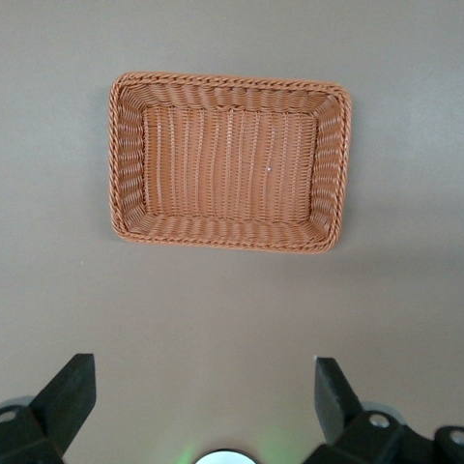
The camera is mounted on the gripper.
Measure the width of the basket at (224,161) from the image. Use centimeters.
24 cm
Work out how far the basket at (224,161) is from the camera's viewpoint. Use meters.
0.60 m
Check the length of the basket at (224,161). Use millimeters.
343 mm
